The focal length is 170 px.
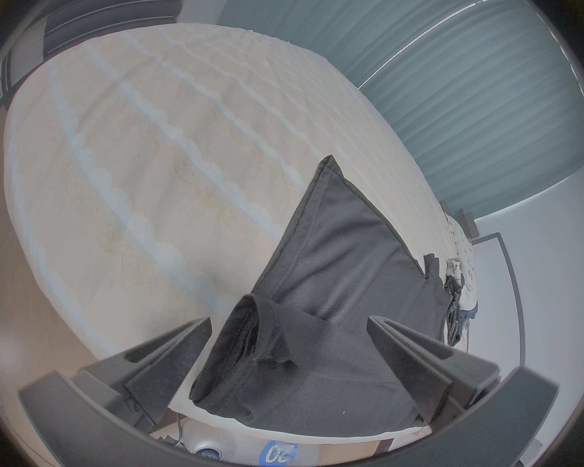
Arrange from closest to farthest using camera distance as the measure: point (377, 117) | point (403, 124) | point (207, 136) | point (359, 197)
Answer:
point (207, 136) → point (359, 197) → point (377, 117) → point (403, 124)

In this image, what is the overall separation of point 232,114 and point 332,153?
171 mm

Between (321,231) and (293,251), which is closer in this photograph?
(293,251)

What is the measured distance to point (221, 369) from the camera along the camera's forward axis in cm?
8.9

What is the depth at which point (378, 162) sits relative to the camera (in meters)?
0.404

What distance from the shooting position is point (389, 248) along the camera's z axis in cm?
26.3

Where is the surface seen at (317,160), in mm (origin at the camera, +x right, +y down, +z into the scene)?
(37, -107, 234)

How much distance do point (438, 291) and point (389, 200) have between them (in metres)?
0.332

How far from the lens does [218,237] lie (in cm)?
12.3

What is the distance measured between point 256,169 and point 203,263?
0.107 m

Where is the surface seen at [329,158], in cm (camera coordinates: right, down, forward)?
(5.8, -11.4, 24.1)

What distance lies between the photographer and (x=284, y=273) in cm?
14.1

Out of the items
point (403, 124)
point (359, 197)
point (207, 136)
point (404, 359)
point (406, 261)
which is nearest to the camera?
point (404, 359)

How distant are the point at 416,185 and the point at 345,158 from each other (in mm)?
600

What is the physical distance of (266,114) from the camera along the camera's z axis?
20.7 centimetres

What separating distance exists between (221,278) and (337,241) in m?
0.129

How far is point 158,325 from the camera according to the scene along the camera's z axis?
0.264ft

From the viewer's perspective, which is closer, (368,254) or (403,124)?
(368,254)

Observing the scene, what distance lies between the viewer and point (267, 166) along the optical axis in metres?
0.176

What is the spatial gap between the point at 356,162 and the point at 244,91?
0.237 meters

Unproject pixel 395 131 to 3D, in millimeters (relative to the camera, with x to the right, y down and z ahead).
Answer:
(866, -860, 1155)

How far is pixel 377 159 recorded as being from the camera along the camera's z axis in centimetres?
40.9
